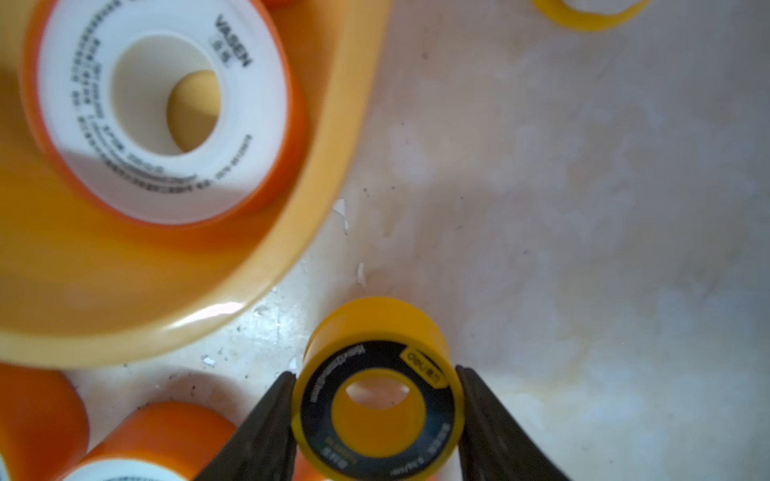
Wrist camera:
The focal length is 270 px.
Q1. If a sheet were pulled sideways across the picture so it covered the orange spool at column 169, row 438 before the small yellow black-faced spool at column 378, row 341, which side would it come from, right or left? Return JSON.
A1. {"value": "left"}

Q2. If the orange spool at column 169, row 438 were nudged slightly to the left from the camera's view, would the orange spool at column 169, row 438 and the small yellow black-faced spool at column 378, row 341 end up closer together or further apart? Return JSON.
A2. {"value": "further apart"}

Q3. If fog creeps into the image from the bottom edge, which of the orange spool at column 169, row 438 or the small yellow black-faced spool at column 378, row 341 is swallowed first? Return JSON.
A3. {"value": "the orange spool"}

